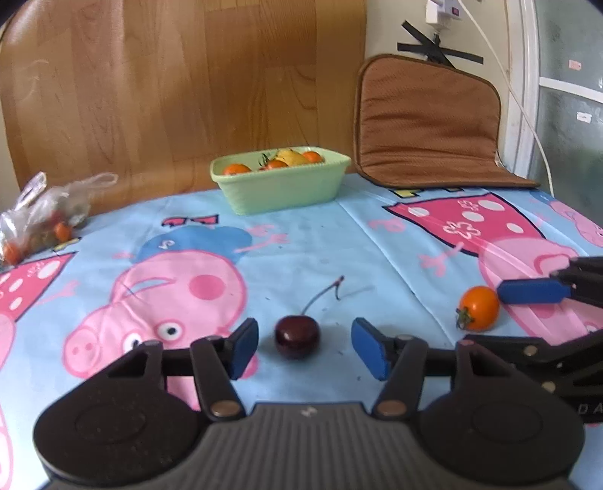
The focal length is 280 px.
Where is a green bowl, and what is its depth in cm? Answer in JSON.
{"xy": [280, 188], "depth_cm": 31.2}
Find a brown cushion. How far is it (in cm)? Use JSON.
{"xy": [426, 124], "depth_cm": 47.6}
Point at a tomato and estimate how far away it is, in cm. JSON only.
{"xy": [479, 307], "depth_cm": 15.0}
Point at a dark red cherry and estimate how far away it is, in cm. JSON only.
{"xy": [297, 336], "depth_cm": 14.5}
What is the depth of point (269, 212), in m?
0.328
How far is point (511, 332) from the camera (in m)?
0.153
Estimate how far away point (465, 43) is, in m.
0.398
